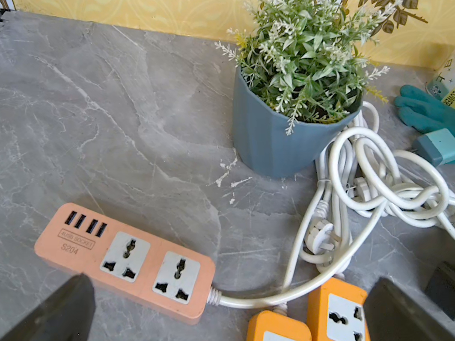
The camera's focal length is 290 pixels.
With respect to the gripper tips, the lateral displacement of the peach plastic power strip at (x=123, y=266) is 9.0 cm to the left.
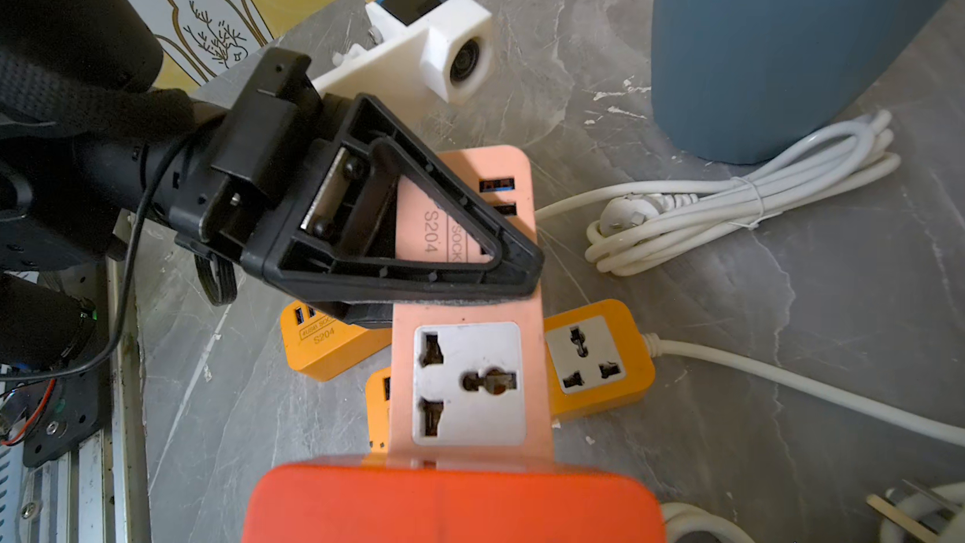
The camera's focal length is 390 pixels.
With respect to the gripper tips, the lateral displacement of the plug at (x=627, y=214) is 11.8 cm to the right.
